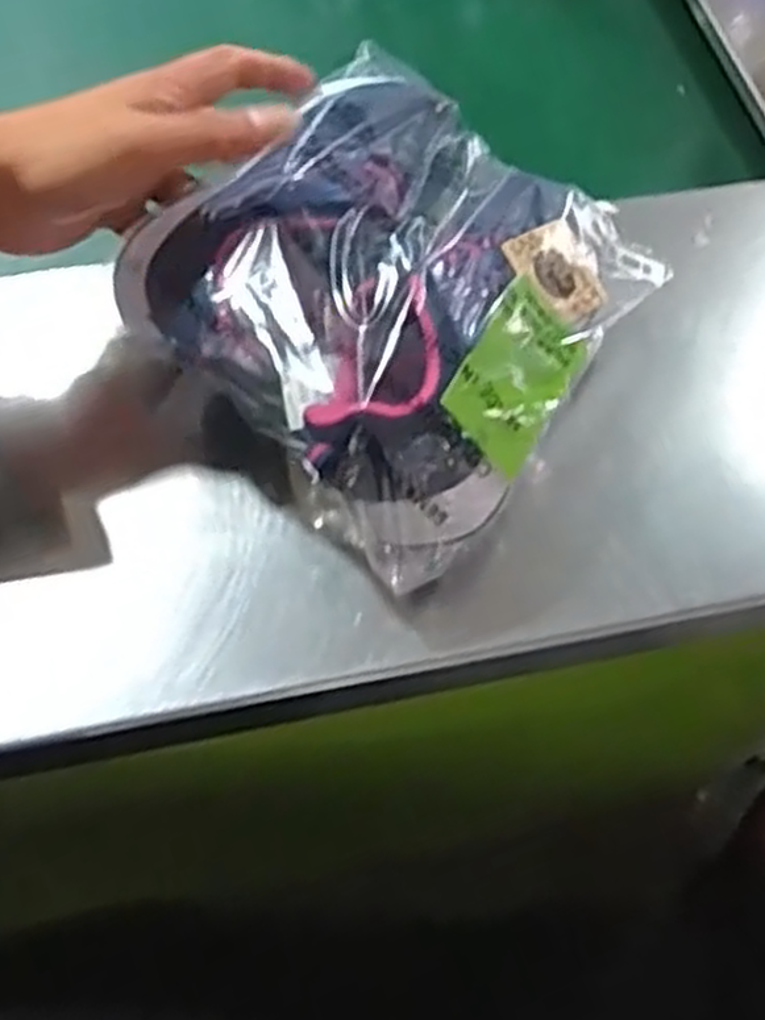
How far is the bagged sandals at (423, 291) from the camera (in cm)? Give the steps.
Opposite edges: (151, 217), (494, 515)
Real size ≈ 20.4 cm
Size in pixels = sqrt((494 - 151)^2 + (515 - 217)^2) = 454 px
Focal length ≈ 1020 px
Distance = focal length * real size / size in pixels = 1020 * 20.4 / 454 = 45.8 cm
